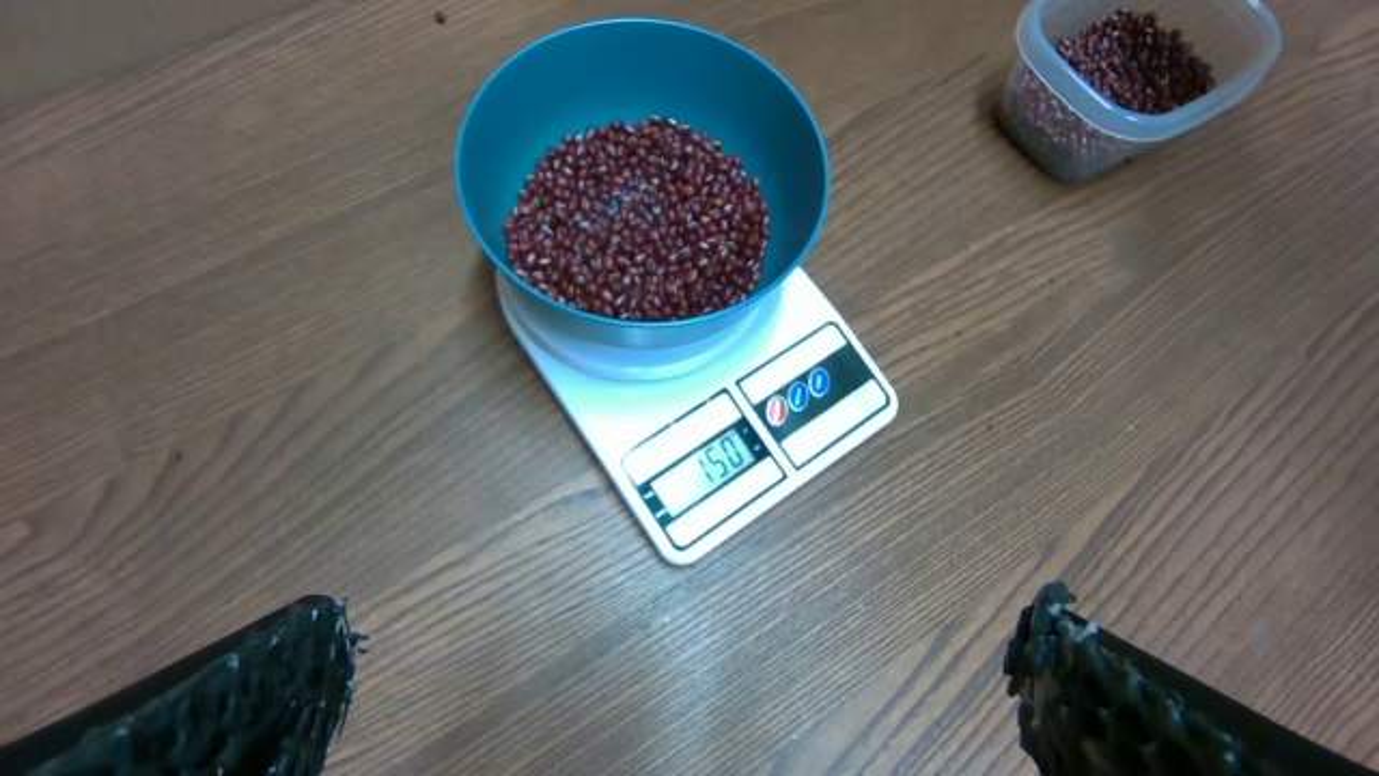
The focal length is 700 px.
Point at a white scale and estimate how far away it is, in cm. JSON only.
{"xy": [720, 419], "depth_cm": 35.6}
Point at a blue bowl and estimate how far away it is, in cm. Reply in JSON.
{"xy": [619, 67], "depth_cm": 35.5}
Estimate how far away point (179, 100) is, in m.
0.42
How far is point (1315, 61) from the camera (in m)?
0.53
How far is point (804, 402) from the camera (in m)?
0.37
